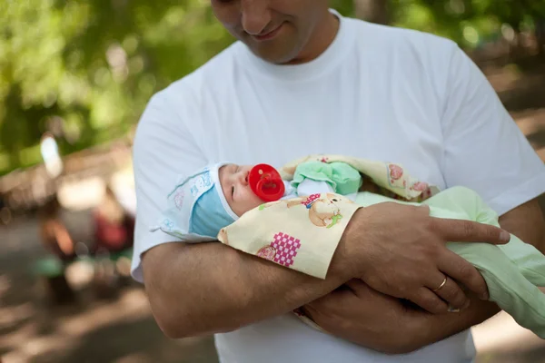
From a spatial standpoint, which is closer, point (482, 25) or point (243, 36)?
point (243, 36)

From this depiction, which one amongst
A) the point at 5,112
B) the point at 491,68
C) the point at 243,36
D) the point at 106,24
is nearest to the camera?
the point at 243,36

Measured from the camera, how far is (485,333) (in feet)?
18.0

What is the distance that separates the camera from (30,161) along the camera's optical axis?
54.0 feet

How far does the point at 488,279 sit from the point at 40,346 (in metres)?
6.67

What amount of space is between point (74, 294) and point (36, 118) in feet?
8.35

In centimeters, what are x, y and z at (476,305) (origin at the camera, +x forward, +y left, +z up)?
(189, -60, -36)

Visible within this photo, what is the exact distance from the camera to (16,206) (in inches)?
581

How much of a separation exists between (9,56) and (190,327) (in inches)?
311

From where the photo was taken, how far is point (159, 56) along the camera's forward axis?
6.78 metres

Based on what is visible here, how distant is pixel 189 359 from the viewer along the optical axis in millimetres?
6148

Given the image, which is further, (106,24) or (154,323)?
(154,323)

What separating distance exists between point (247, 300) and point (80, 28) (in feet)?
17.1

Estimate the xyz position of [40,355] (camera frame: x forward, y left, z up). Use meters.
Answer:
(7.10, 2.56, -1.92)

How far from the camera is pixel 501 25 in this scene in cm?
543

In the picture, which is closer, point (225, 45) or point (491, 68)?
point (225, 45)

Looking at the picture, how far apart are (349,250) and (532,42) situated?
1797 cm

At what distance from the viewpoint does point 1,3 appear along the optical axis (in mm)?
6535

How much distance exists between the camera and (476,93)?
205 cm

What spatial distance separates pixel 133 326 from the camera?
7.38 m

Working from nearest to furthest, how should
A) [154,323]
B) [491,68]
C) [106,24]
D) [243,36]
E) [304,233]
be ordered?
1. [304,233]
2. [243,36]
3. [106,24]
4. [154,323]
5. [491,68]

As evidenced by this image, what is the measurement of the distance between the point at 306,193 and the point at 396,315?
0.45 m

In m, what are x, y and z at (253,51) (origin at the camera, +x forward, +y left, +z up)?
(2.09, 0.06, 0.42)
